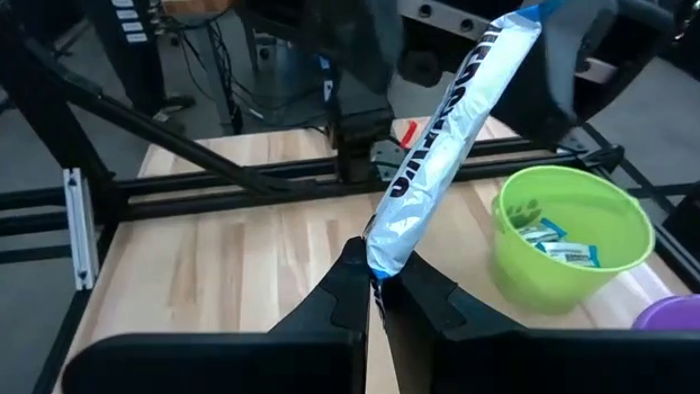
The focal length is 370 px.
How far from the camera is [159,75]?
239.0 cm

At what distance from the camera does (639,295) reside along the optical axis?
0.44 meters

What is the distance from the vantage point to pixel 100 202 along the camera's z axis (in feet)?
1.64

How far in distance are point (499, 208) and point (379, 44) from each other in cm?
31.8

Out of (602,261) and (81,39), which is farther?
(81,39)

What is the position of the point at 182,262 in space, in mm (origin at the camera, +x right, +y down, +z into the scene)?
(-223, 88, 485)

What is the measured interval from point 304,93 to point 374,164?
1.79m

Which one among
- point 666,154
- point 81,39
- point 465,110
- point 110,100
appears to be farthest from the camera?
point 81,39

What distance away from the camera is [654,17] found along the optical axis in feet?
0.50

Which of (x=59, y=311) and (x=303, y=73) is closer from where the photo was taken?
(x=59, y=311)

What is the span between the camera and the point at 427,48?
0.18 metres

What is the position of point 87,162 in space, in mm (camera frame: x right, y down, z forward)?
(-334, -44, 458)

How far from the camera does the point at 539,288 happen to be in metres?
0.39

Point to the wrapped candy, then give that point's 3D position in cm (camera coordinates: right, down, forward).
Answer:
(449, 136), at (2.5, -1.5, 9.2)

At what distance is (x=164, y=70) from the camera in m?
2.63

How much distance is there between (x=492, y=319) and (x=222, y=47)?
5.499ft

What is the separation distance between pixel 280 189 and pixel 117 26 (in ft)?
4.64

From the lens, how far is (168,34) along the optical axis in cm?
150.1
